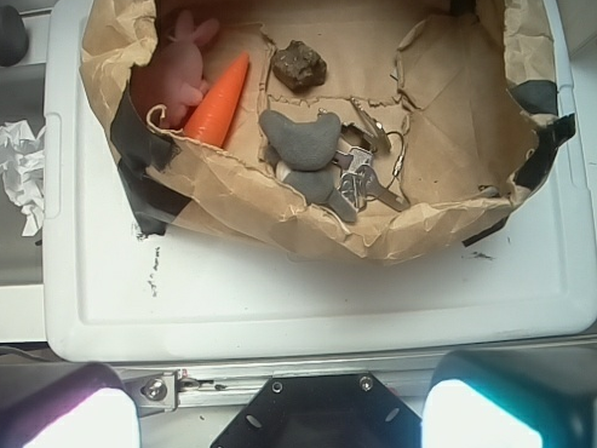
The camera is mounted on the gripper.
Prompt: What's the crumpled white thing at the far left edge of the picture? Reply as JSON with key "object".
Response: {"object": "crumpled white paper"}

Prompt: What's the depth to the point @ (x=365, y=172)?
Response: Around 30.0 cm.

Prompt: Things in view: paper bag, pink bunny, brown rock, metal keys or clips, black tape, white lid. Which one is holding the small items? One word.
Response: Bag

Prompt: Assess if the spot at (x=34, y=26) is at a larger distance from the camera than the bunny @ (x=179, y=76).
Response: yes

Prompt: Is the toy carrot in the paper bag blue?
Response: No, the carrot is orange.

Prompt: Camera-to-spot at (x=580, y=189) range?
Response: Approximately 30.7 cm.

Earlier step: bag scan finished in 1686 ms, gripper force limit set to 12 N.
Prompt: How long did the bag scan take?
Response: 1686 ms

